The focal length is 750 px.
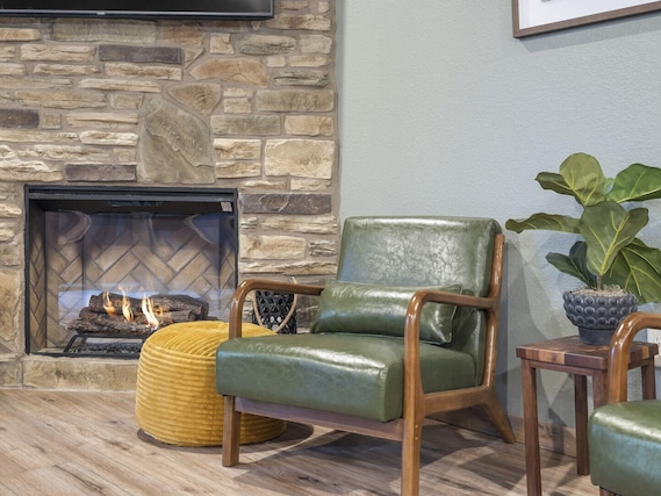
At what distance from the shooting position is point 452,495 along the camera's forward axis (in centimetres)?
208

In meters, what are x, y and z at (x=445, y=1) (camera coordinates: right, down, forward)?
(0.44, -0.93, 2.85)

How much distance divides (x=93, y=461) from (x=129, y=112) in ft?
5.11

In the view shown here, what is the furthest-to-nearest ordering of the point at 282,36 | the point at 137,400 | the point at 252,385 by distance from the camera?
1. the point at 282,36
2. the point at 137,400
3. the point at 252,385

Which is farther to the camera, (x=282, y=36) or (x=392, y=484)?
(x=282, y=36)

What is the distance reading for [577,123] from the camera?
2.45 meters

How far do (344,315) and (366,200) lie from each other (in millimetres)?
848

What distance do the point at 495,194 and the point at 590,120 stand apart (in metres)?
0.43

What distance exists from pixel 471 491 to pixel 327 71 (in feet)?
6.14

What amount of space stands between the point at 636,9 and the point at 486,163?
0.71 metres

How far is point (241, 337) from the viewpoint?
233cm

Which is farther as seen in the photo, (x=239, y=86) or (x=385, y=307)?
(x=239, y=86)

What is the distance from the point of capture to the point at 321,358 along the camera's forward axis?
201 cm

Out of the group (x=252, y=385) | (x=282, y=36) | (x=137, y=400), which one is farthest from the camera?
(x=282, y=36)

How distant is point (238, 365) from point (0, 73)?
1.93m

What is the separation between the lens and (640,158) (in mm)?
2289

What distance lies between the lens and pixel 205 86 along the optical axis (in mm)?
3249

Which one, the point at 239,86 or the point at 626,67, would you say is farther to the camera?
the point at 239,86

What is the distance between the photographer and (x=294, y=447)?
8.27ft

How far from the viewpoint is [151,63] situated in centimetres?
326

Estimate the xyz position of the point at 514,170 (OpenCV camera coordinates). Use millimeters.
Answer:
(644, -273, 2633)

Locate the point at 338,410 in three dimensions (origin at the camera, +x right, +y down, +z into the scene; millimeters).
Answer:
(21, 426, 1975)

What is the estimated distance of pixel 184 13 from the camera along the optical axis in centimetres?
319
